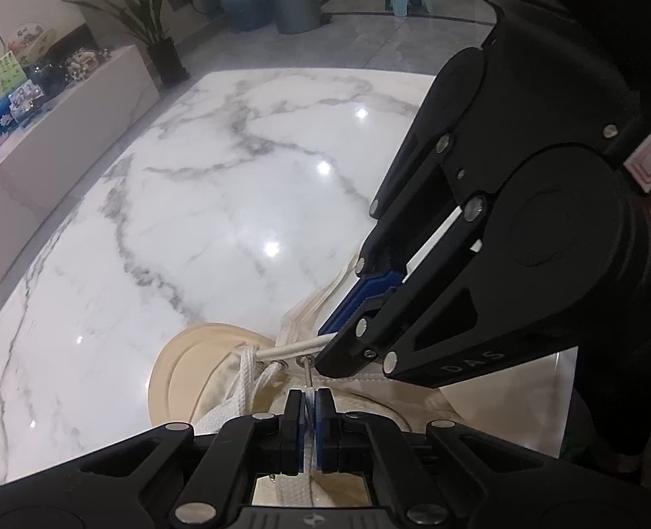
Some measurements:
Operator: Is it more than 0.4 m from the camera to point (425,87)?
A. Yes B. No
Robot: A.
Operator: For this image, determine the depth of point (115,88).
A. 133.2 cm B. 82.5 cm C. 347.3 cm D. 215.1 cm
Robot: A.
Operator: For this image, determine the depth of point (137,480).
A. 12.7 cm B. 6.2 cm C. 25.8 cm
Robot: B.
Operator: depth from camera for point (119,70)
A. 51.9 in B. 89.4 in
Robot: A.
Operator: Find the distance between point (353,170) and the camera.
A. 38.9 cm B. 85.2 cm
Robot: A.
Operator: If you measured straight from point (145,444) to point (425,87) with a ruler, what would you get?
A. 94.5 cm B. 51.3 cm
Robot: B.
